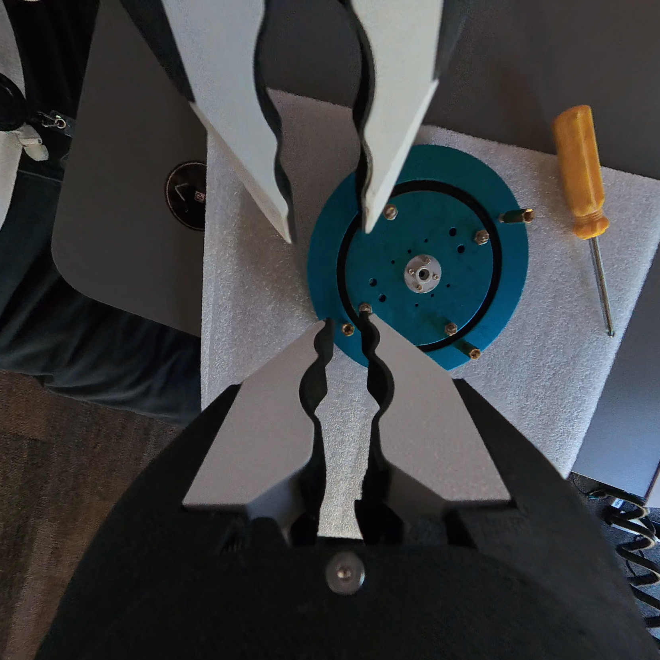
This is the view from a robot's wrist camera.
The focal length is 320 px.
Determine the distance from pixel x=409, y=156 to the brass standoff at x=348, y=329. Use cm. 9.0 cm
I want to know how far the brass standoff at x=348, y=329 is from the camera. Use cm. 17.9 cm
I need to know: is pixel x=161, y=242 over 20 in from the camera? Nope
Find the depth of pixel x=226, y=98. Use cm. 10.2 cm
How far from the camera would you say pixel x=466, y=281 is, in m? 0.172 m
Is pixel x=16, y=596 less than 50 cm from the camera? Nope
